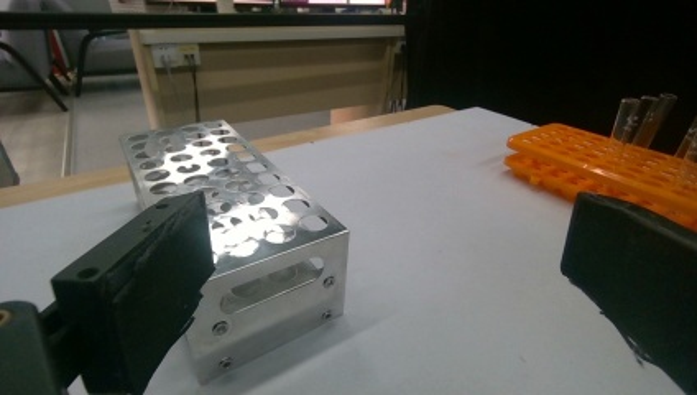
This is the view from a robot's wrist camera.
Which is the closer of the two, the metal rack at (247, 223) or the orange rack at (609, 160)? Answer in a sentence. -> In this photo, of the metal rack at (247, 223) and the orange rack at (609, 160), the one closer to the camera is the metal rack.
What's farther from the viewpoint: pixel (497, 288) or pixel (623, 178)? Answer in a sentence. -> Of pixel (497, 288) and pixel (623, 178), the one sitting further away is pixel (623, 178).
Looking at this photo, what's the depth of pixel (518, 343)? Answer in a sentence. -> Pixel (518, 343) lies at roughly 238 millimetres from the camera.
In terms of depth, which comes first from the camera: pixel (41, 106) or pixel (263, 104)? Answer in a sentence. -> The nearer to the camera, of pixel (41, 106) and pixel (263, 104), is pixel (263, 104).
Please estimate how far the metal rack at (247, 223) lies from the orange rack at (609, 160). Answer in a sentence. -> The metal rack at (247, 223) and the orange rack at (609, 160) sit about 399 millimetres from each other.
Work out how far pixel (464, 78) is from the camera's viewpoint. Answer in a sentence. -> Pixel (464, 78) sits 1536 millimetres from the camera.
